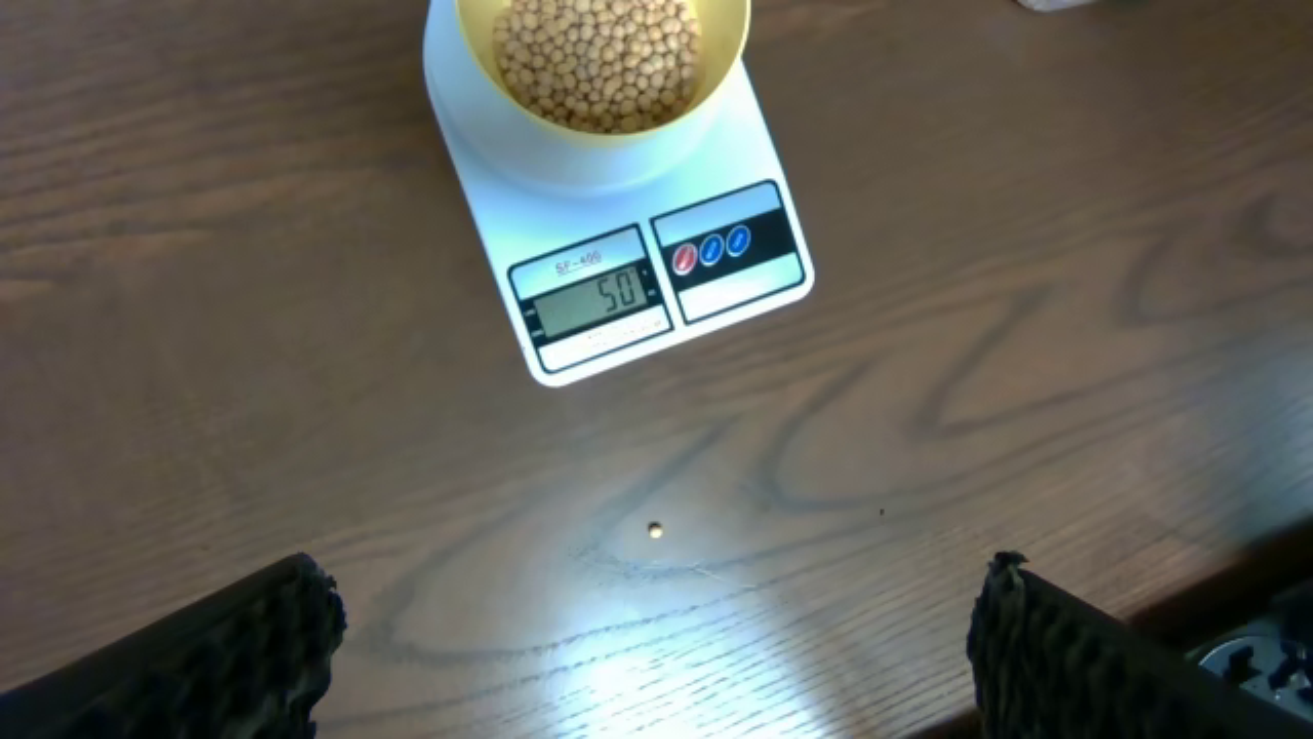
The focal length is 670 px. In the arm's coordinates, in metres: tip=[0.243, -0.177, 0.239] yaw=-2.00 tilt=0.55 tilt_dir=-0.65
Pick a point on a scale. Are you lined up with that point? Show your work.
Scale: pixel (493, 206)
Spot straight below the gripper: (595, 472)
Error right in the picture ≈ -0.052 m
Error up in the picture ≈ 0.128 m
Picture right, in the arm's axes = (cos(yaw), sin(yaw)) = (cos(-2.00), sin(-2.00)) = (-0.416, -0.909)
Picture up, in the arm's axes = (-sin(yaw), cos(yaw)) = (0.909, -0.416)
Move = error right · picture right + error up · picture up = -0.052 · (-0.416, -0.909) + 0.128 · (0.909, -0.416) = (0.138, -0.006) m
Goal = tip + move = (0.243, -0.177) + (0.138, -0.006) = (0.381, -0.183) m
Length of the move = √(0.138² + (-0.006)²) = 0.138 m
Lined up (within 0.02 m)? 0.138 ≥ 0.02, so no
